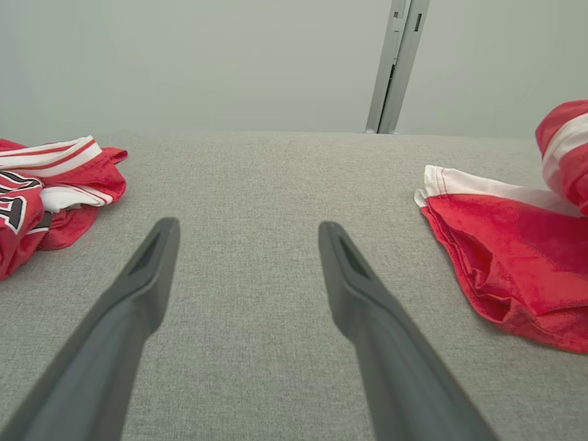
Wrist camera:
Q: From the camera, how far is the spot at pixel (208, 433) in inches?
A: approx. 7.0 inches
Q: Tell me the distance between the camera and the spot at pixel (283, 329). I need it in inches.
A: approx. 8.9 inches
Q: Is the spot at pixel (564, 381) more distant from the camera than 12 inches?
A: no
Q: So is the spot at pixel (41, 260) further from the camera than 14 inches, would you say?
A: no
Q: Between the spot at pixel (13, 359) and the spot at pixel (559, 34), which is further from where the shot was taken?
A: the spot at pixel (559, 34)
Q: does the spot at pixel (250, 83) sit further than 20 inches away from the lens
A: yes
